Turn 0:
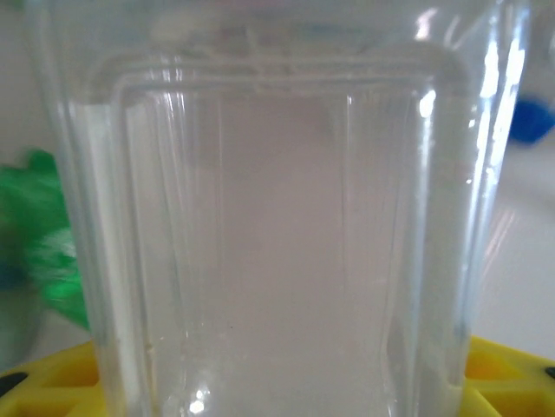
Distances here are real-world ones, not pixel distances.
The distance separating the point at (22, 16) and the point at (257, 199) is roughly 276 mm.
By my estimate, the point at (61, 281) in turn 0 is 216 mm from the camera.
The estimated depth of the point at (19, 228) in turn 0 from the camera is 231 mm.
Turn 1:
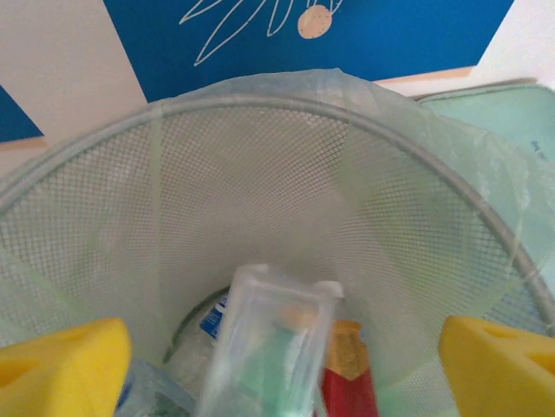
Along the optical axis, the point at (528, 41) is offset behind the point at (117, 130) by 242 mm.
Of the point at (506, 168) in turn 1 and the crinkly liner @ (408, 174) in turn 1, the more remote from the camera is the crinkly liner @ (408, 174) in turn 1.
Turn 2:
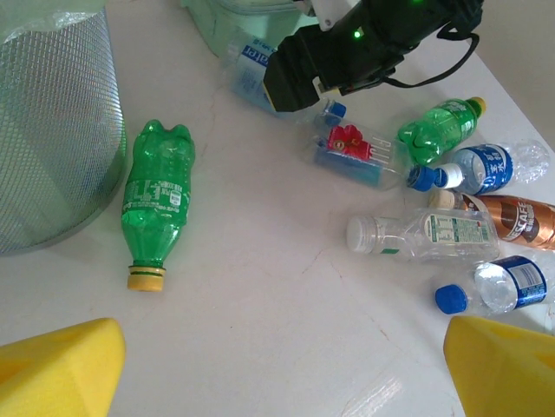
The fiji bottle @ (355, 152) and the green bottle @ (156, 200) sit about 218 mm from each other.
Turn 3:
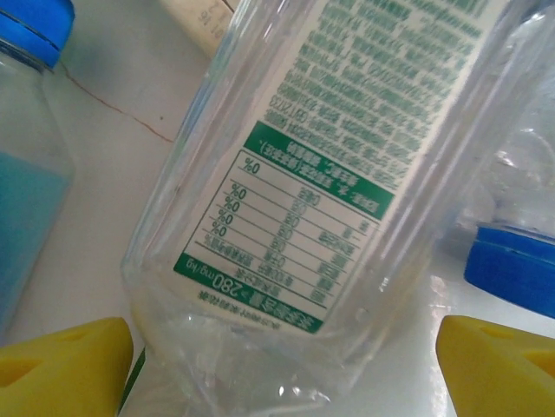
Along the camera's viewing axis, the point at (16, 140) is 116 mm out.
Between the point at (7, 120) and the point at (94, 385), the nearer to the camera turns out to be the point at (94, 385).
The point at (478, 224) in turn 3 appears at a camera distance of 118 mm.
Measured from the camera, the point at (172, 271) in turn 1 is 281 mm away.
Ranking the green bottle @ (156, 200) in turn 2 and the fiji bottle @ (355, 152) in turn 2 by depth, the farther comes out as the fiji bottle.
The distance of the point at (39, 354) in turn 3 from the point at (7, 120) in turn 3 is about 83 mm.
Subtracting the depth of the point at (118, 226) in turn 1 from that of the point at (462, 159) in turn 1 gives -63 mm.
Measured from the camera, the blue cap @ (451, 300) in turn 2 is 369 mm away.
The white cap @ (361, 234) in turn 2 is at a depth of 358 mm.
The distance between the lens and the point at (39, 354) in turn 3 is 71 mm.
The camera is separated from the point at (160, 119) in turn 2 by 395 mm.
